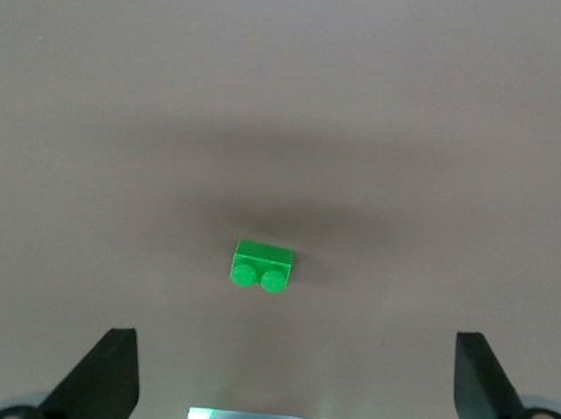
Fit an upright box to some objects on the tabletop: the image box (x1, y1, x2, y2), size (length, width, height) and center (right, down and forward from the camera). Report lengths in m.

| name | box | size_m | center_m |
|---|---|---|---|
| green toy brick | [230, 241, 294, 293] | [0.063, 0.035, 0.048] | [-0.019, 0.060, 0.615] |

